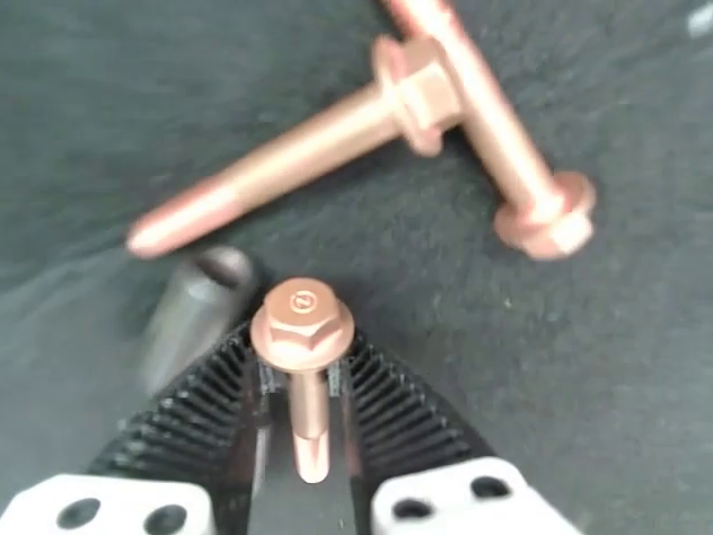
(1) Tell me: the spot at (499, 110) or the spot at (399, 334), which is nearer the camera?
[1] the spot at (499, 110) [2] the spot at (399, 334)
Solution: [1]
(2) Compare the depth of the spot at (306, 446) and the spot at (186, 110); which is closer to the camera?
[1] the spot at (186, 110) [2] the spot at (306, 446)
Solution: [1]
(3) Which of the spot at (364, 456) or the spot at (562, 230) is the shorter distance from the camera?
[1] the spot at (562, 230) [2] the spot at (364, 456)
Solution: [2]
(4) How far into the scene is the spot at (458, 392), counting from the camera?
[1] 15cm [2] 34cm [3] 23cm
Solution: [1]
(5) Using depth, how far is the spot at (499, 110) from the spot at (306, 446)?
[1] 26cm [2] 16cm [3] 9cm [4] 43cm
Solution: [3]
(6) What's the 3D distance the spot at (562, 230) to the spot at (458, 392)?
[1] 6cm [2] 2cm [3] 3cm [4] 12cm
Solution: [1]
